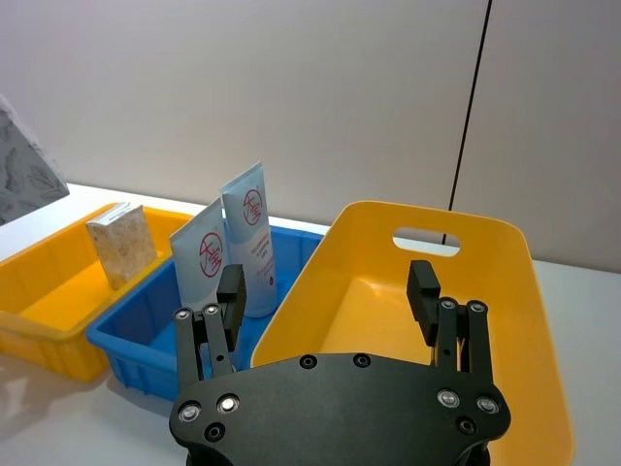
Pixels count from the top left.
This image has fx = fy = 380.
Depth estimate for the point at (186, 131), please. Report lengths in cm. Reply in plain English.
The z-distance from the camera to the point at (186, 131) is 66.2 centimetres.

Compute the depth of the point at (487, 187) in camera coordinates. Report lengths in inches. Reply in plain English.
Along the camera's viewing axis, the point at (487, 187) is 22.1 inches out.

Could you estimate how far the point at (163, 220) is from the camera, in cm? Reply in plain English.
From the viewpoint of this photo, the point at (163, 220) is 54.4 centimetres away.

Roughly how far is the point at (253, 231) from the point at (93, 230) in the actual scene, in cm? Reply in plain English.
distance from the point at (253, 231) to the point at (93, 230) is roughly 20.2 centimetres

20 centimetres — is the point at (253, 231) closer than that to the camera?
No.

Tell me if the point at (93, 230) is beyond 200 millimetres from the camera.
Yes.

